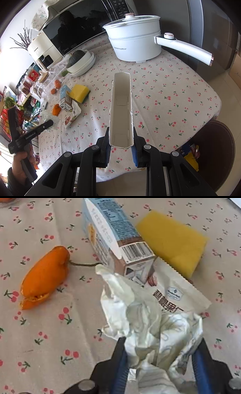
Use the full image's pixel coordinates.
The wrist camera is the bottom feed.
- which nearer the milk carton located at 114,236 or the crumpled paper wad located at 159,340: The crumpled paper wad
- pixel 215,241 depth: 29.5cm
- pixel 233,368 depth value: 20.4cm
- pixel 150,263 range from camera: 20.8cm
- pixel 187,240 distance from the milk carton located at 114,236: 9.6cm
